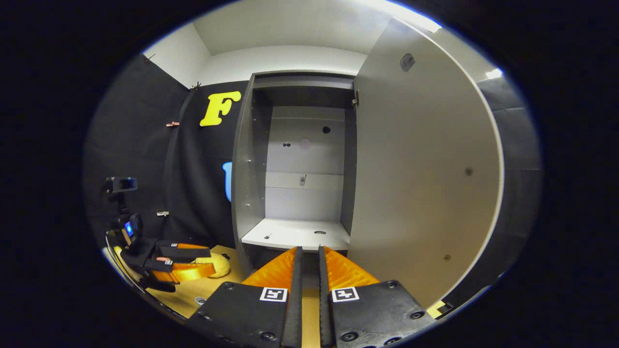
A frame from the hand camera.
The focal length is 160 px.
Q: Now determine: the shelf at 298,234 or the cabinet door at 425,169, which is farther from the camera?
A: the shelf
